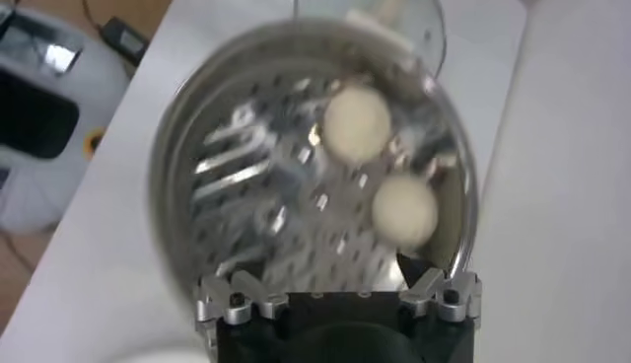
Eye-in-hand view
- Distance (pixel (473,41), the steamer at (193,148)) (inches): 22.2
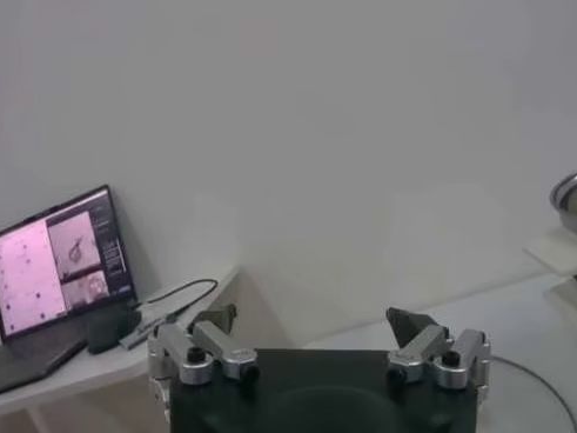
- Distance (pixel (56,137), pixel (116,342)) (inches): 21.0
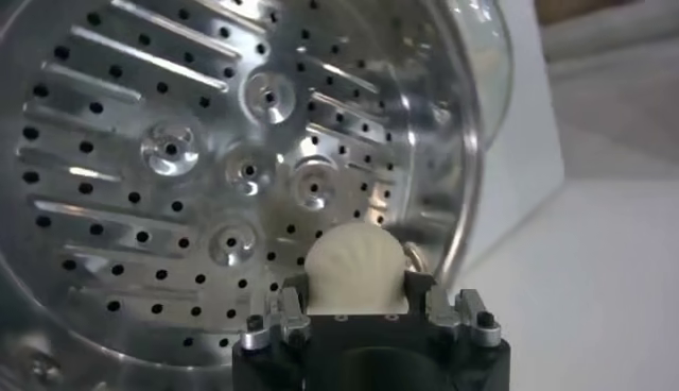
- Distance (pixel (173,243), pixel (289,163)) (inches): 3.7
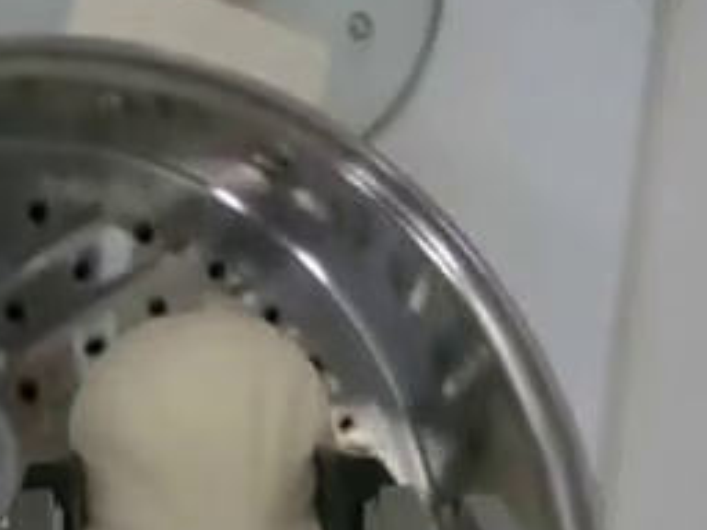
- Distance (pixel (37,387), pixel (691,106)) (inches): 18.4
